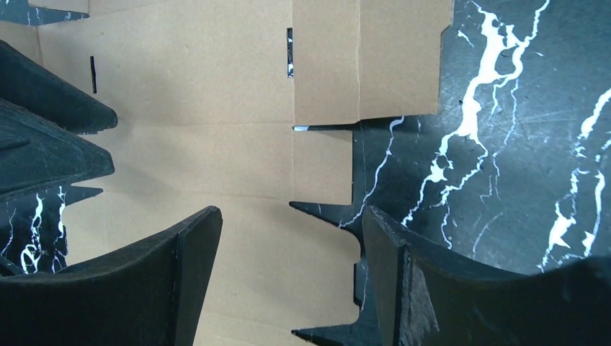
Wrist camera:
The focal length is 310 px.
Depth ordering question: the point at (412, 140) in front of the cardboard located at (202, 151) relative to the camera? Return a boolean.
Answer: true
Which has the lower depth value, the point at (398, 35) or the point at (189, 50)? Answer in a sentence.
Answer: The point at (398, 35) is closest.
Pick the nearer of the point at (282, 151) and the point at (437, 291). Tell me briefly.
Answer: The point at (437, 291), it seems.
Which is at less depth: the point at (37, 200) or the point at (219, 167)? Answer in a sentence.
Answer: That would be the point at (219, 167).
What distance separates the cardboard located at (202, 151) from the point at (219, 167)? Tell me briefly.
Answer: Best guess: 1.8 cm.
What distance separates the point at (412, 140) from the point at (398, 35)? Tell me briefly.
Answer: Somewhere around 5.8 cm.
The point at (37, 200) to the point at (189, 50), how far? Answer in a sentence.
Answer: My estimate is 22.7 cm.
